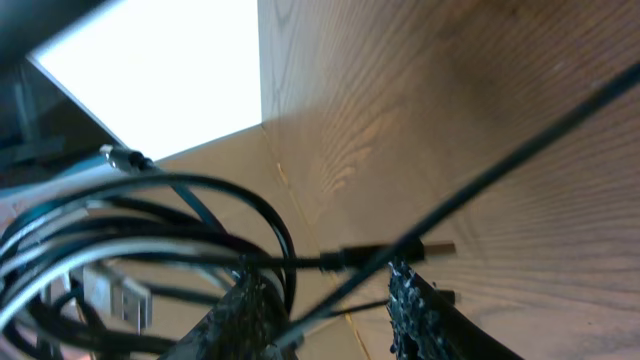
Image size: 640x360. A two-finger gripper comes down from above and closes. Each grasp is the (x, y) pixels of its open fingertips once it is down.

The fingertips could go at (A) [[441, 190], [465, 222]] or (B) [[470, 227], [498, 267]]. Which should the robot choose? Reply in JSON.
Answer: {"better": "A", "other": "misses"}

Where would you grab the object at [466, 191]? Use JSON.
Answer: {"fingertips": [[463, 170], [490, 207]]}

